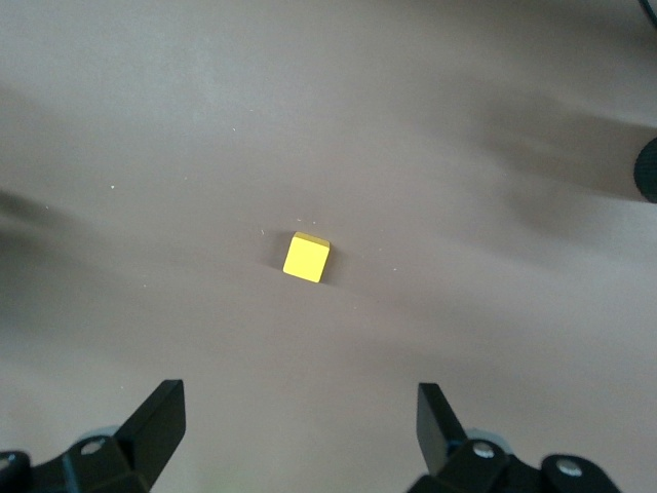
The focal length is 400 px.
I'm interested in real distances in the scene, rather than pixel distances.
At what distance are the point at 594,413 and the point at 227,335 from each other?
0.563 meters

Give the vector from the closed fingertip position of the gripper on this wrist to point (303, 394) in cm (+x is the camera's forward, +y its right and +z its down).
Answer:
(43.8, -3.1, 16.3)

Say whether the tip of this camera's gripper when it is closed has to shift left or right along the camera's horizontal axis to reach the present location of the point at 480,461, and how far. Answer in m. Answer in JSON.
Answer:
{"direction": "right", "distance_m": 0.049}

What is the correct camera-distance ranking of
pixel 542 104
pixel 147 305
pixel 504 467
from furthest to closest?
pixel 147 305 → pixel 542 104 → pixel 504 467

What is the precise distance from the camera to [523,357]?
0.579m

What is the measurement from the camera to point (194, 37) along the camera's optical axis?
52.0 cm

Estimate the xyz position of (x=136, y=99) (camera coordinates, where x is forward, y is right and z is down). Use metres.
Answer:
(0.536, -0.265, -0.203)

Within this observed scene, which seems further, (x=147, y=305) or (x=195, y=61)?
(x=147, y=305)

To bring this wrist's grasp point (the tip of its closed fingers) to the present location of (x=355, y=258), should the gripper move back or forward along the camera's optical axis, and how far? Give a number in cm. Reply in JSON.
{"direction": "forward", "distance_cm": 39.9}

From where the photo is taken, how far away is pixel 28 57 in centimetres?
53.1

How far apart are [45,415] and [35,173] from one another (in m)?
0.379

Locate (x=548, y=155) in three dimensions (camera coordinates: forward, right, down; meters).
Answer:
(0.530, 0.292, -0.124)

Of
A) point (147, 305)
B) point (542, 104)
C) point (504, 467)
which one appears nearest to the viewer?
point (504, 467)

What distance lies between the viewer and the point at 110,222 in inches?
22.30

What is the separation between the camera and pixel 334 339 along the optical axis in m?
0.585

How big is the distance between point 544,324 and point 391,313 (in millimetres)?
221

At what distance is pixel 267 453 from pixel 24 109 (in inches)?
24.14

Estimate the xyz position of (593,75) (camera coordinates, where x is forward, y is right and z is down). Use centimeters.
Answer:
(51.1, 34.1, -22.4)

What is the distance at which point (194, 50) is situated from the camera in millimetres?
523

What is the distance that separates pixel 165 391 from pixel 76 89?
0.560 metres

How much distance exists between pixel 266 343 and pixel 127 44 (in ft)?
1.487

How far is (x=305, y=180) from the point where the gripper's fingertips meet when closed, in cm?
41.3

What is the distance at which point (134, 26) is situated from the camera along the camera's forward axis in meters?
0.520

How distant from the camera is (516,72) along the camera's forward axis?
0.513 meters

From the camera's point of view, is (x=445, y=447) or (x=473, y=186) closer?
(x=445, y=447)

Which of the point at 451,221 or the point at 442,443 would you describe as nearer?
the point at 442,443

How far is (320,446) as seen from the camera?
0.616m
